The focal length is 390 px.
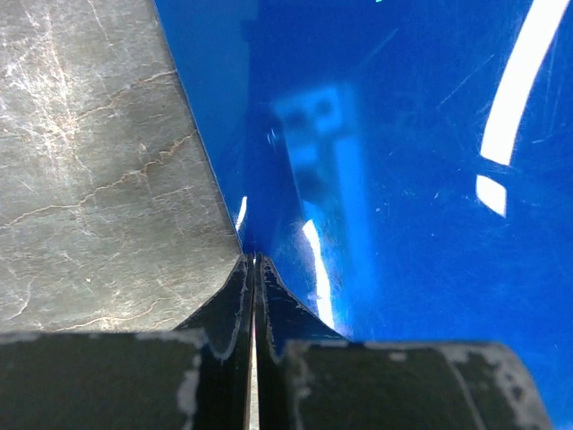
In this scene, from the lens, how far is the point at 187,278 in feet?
0.496

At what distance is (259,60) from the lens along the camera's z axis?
0.121 metres

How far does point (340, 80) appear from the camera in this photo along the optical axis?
0.431ft

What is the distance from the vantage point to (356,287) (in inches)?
6.91

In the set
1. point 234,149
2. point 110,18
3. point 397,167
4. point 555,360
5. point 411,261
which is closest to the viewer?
point 110,18

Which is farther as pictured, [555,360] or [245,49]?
[555,360]

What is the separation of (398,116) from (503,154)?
53 mm

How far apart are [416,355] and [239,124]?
0.107 m

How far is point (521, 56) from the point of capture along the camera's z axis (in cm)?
14.6

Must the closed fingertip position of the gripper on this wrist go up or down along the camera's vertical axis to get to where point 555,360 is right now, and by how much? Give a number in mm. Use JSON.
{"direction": "down", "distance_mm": 61}

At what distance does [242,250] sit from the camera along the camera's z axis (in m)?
0.153

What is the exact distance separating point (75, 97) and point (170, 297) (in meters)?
0.082

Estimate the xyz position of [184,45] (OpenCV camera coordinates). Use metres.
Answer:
(-0.030, -0.050, 0.112)

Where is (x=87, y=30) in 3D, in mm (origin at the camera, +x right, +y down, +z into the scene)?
(-55, -51, 102)

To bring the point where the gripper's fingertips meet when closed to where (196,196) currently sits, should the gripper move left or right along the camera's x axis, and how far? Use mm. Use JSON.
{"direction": "left", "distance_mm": 20}

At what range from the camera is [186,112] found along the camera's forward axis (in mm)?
121

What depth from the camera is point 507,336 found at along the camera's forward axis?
20.7 centimetres

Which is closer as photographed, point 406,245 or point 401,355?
point 401,355

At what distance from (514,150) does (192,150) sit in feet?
0.424

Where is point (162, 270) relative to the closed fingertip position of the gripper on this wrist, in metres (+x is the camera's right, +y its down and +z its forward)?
(-0.035, 0.002, -0.003)

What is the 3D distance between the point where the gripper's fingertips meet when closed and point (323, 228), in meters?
0.031

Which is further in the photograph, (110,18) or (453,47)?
(453,47)

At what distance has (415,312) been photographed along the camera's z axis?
7.52 inches

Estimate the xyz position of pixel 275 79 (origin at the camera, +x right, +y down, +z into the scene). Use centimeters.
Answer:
(-0.4, -4.4, 12.5)

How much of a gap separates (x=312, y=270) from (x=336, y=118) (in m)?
0.064

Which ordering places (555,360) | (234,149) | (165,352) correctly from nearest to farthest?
(165,352)
(234,149)
(555,360)

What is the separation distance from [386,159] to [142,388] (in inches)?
5.30
